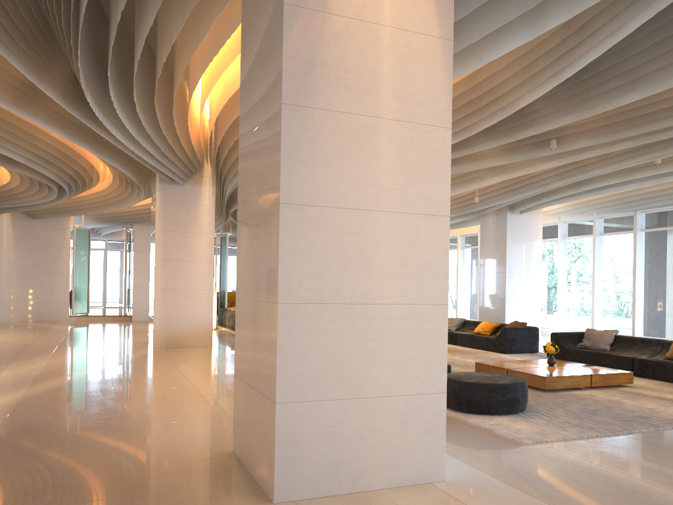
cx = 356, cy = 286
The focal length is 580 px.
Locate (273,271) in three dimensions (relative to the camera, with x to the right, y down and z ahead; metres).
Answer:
(-0.54, -0.09, 3.75)

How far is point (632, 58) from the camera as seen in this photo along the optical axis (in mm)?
6172

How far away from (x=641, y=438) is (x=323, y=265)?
12.1 ft

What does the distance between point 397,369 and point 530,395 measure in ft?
13.6

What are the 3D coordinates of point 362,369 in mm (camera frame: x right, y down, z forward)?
(38, 556, 3870)

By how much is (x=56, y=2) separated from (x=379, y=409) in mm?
4635

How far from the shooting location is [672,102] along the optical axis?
7128 millimetres

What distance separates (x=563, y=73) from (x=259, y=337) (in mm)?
4190

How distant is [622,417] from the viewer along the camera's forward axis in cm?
628

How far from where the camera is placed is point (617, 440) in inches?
211

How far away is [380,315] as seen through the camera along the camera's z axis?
3.92 m

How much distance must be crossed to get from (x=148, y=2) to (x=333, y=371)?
397 centimetres

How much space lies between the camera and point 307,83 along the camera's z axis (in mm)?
3708

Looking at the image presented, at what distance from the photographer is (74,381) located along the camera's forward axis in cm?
804

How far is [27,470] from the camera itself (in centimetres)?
418

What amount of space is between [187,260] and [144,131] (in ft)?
12.5

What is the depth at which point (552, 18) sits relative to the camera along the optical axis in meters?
4.74

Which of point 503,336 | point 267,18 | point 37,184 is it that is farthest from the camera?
point 37,184

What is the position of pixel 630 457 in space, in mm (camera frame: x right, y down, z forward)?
(2268, 1416, 4825)

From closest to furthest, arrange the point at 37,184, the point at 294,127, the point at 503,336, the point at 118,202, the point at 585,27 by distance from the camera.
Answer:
the point at 294,127
the point at 585,27
the point at 503,336
the point at 37,184
the point at 118,202

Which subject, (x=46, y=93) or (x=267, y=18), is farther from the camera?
(x=46, y=93)

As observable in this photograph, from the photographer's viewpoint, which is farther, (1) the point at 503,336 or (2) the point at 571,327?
(2) the point at 571,327

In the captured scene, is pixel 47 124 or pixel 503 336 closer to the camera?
pixel 47 124
